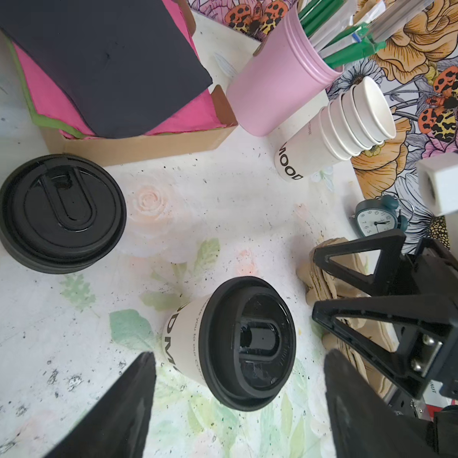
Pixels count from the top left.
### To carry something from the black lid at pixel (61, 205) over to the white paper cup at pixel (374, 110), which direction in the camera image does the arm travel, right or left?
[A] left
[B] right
[B] right

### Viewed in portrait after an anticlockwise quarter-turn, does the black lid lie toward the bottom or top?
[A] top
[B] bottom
[B] bottom

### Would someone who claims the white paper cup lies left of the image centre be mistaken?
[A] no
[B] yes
[B] yes

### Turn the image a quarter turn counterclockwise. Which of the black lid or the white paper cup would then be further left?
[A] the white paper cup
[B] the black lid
[A] the white paper cup

